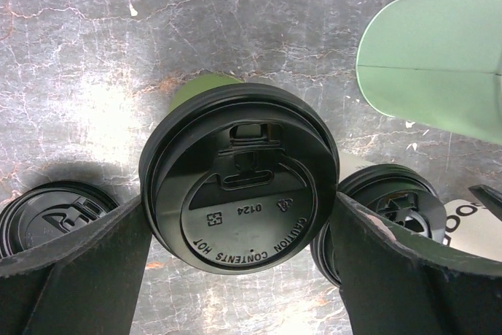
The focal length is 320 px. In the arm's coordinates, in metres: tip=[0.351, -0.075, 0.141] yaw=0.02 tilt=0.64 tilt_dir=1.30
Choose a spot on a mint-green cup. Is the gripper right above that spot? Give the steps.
Mint-green cup: pixel (452, 63)
Going straight down, the gripper lands at: (240, 200)
Gap right in the picture ≈ 0.131 m
Gap up in the picture ≈ 0.063 m
Picture right, in the arm's axes = (cos(yaw), sin(yaw)) = (cos(0.02), sin(0.02)) = (1.000, 0.020)
Picture up, in the arm's axes = (-sin(yaw), cos(yaw)) = (-0.020, 1.000)
Move = gap right × picture right + gap up × picture up = 0.131 × (1.000, 0.020) + 0.063 × (-0.020, 1.000) = (0.130, 0.066) m
Goal = tip + move = (0.351, -0.075) + (0.130, 0.066) = (0.481, -0.009) m
Length of the move = √(0.130² + 0.066²) = 0.146 m
Lined up (within 0.02 m)? 0.146 ≥ 0.02, so no
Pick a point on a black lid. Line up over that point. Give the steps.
Black lid: pixel (65, 203)
Going straight down, the gripper lands at: (240, 200)
Gap right in the picture ≈ -0.115 m
Gap up in the picture ≈ -0.038 m
Picture right, in the arm's axes = (cos(yaw), sin(yaw)) = (cos(0.02), sin(0.02)) = (1.000, 0.020)
Picture up, in the arm's axes = (-sin(yaw), cos(yaw)) = (-0.020, 1.000)
Move = gap right × picture right + gap up × picture up = -0.115 × (1.000, 0.020) + (-0.038) × (-0.020, 1.000) = (-0.114, -0.040) m
Goal = tip + move = (0.351, -0.075) + (-0.114, -0.040) = (0.237, -0.115) m
Length of the move = √((-0.114)² + (-0.040)²) = 0.121 m
Lined up already (within 0.02 m)? 0.121 ≥ 0.02, so no
